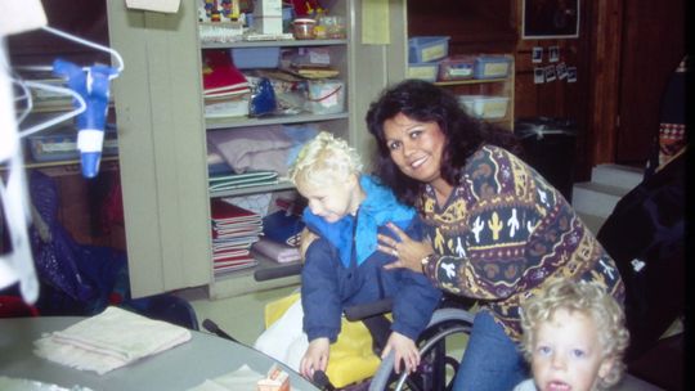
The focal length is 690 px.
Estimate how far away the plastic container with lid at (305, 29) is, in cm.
305.9
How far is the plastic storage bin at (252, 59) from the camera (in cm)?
322.7
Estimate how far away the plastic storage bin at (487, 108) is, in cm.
353.5
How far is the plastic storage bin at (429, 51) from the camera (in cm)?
339.5
